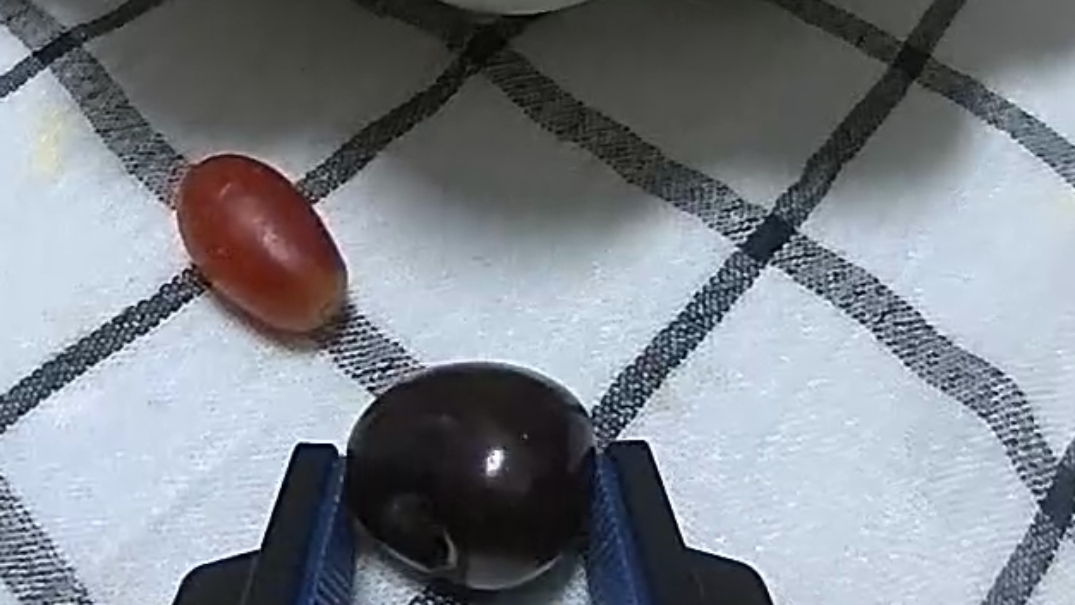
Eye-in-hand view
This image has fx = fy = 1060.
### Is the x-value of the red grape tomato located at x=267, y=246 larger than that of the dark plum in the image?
no

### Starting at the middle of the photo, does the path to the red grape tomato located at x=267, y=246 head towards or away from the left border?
towards

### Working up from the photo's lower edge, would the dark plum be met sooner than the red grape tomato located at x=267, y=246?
yes

